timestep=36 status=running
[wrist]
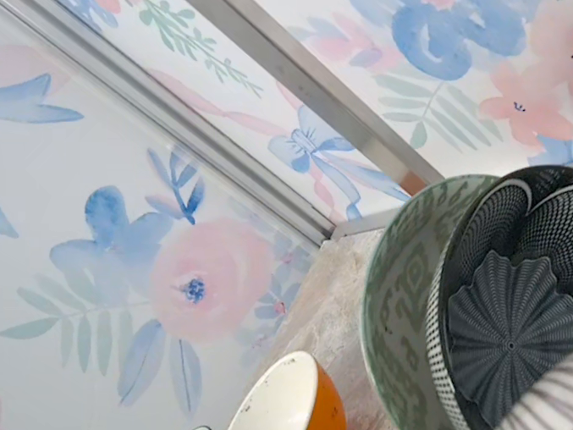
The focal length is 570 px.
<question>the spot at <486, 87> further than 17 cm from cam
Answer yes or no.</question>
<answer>yes</answer>
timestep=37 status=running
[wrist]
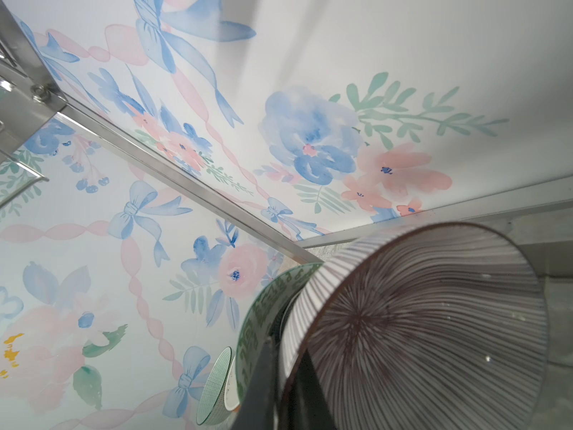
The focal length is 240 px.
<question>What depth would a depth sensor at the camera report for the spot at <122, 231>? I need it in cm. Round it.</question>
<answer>Around 58 cm.</answer>
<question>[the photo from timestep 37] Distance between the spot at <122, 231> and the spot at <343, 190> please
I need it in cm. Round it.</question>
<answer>approx 53 cm</answer>
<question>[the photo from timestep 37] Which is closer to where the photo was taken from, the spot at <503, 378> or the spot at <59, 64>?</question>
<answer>The spot at <503, 378>, it seems.</answer>
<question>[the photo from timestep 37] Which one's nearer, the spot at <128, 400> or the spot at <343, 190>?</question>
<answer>Looks like the spot at <343, 190>.</answer>
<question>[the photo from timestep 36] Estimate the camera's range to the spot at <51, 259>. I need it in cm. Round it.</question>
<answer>Its depth is about 65 cm.</answer>
